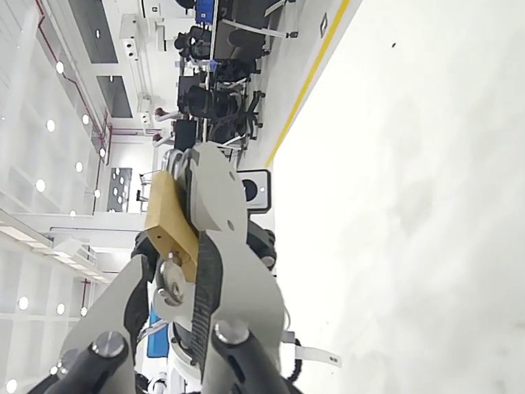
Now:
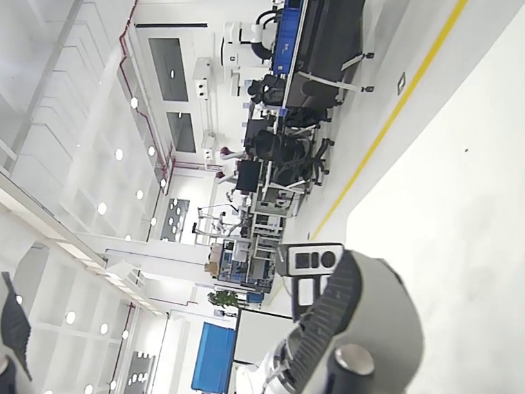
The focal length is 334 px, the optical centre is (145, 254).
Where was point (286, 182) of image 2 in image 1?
[223, 139]
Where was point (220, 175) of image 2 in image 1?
[157, 138]
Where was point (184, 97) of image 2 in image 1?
[113, 59]
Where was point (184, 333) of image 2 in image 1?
hidden
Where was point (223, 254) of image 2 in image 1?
hidden
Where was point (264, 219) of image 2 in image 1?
hidden
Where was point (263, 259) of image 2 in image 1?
hidden
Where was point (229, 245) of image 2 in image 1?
hidden
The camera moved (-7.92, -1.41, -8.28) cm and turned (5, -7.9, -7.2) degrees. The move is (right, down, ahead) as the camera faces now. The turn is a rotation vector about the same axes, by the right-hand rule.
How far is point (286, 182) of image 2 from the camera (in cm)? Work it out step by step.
In image 1: (223, 139)
Lens distortion: small
With the camera's turn undone = (223, 139) rotated by (-5, 7.9, 7.2) degrees = (283, 180)
Parallax in x = 283 - 286 = -3 px, too small to triangulate
Depth: about 485.7 cm
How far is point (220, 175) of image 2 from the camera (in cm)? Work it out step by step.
In image 1: (157, 138)
Lens distortion: small
With the camera's turn undone = (157, 138) rotated by (-5, 7.9, 7.2) degrees = (215, 173)
Parallax in x = 215 - 220 = -5 px, too small to triangulate
Depth: about 793.0 cm
